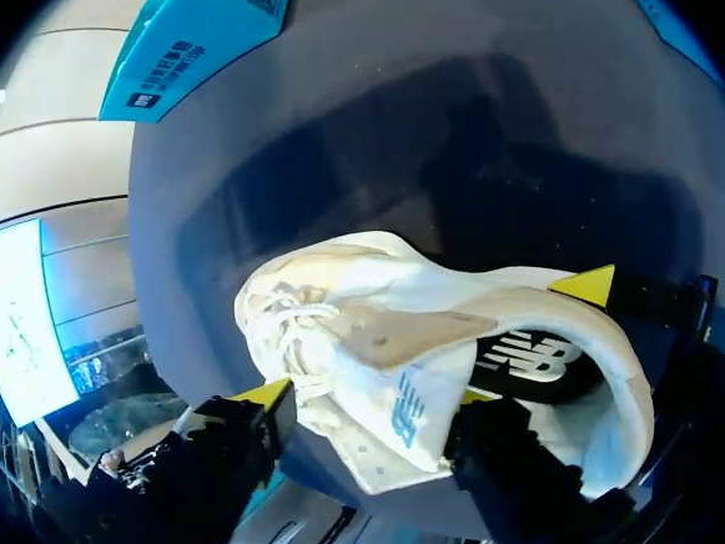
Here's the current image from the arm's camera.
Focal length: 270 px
Report the depth value at the raised shoe tongue seen at (398, 362). Give it in centimetres.
Answer: Around 7.6 cm
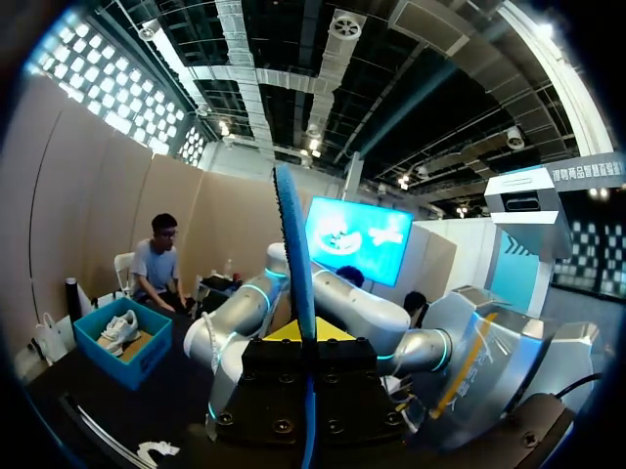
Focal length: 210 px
Report the depth value at the spot at (252, 165). Give it in centimetres.
Answer: Around 716.9 cm
